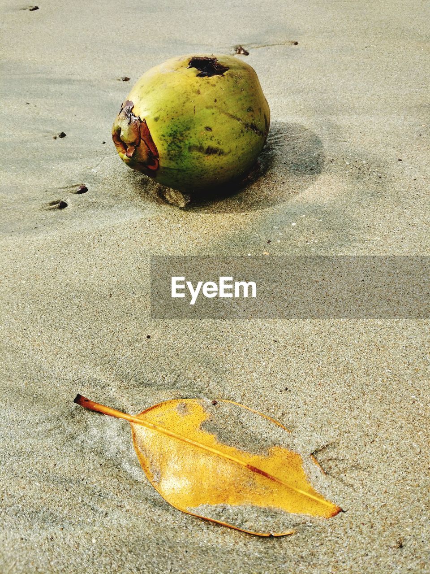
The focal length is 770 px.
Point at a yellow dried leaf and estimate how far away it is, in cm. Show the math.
Position in the image: (222, 466)
Endpoints: (77, 397), (334, 514)
Apparent size = √((334 − 77)² + (514 − 397)²) = 282 px
Real size ≈ 29.4 cm
Depth = focal length × real size / apparent size = 770 × 29.4 / 282 = 80.3 cm
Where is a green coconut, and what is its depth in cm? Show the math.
Position in the image: (193, 123)
Endpoints: (115, 145), (265, 101)
Apparent size = √((265 − 115)² + (145 − 101)²) = 156 px
Real size ≈ 20.7 cm
Depth = focal length × real size / apparent size = 770 × 20.7 / 156 = 102.2 cm
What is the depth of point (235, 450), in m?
0.816
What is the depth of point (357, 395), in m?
0.856
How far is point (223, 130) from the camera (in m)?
1.003
